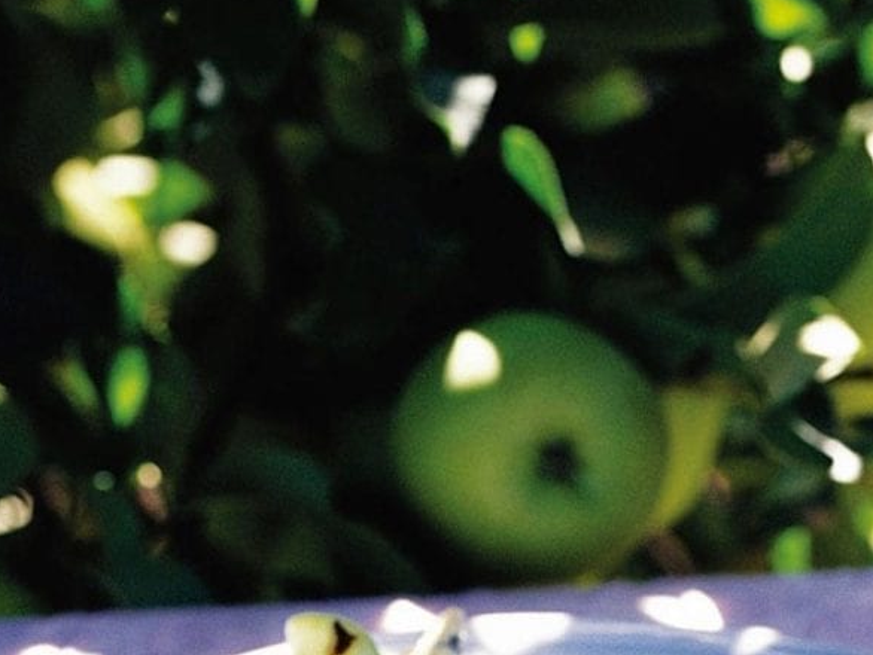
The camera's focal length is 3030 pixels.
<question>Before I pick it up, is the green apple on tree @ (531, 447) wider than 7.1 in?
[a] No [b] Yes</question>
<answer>a</answer>
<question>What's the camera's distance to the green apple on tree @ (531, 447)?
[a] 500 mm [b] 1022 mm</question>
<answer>b</answer>
